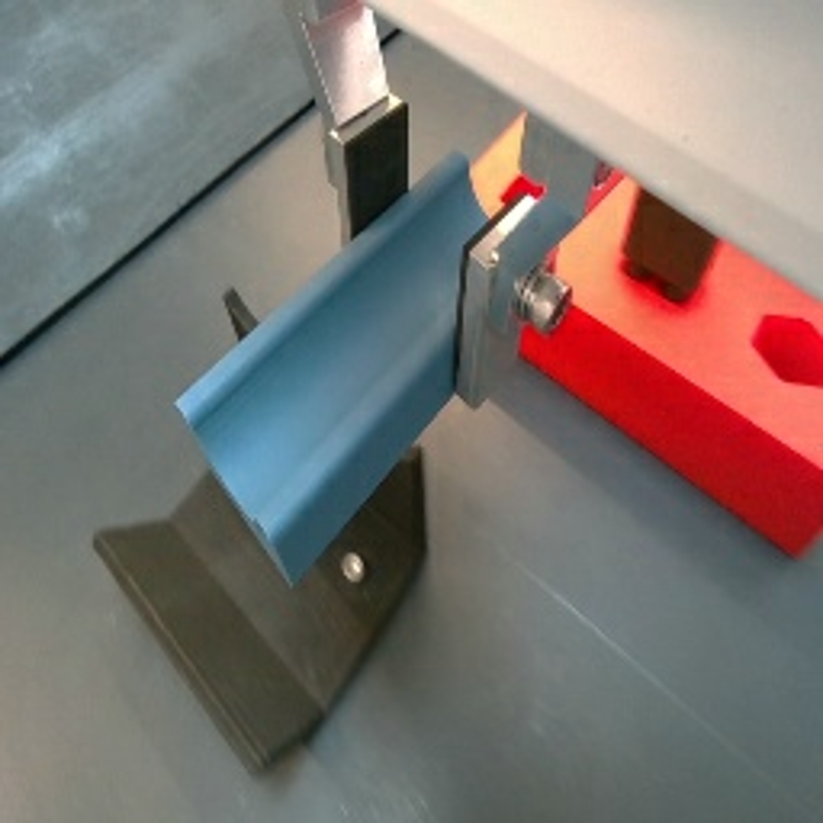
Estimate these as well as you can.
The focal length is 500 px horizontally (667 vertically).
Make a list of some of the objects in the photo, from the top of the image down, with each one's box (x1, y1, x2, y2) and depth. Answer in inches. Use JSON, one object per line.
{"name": "red plastic block", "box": [521, 180, 823, 556], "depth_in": 9.1}
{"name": "black angled bracket", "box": [93, 447, 428, 772], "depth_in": 9.0}

